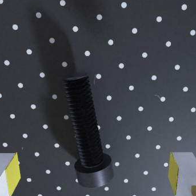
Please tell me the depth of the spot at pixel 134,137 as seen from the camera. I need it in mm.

224 mm.

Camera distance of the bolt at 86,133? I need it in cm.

19.8 cm.

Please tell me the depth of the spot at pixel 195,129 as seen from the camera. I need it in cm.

22.0 cm.

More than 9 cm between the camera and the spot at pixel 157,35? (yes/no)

Yes.

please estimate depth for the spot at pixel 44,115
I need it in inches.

8.6 in.

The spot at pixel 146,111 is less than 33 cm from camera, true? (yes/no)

Yes.

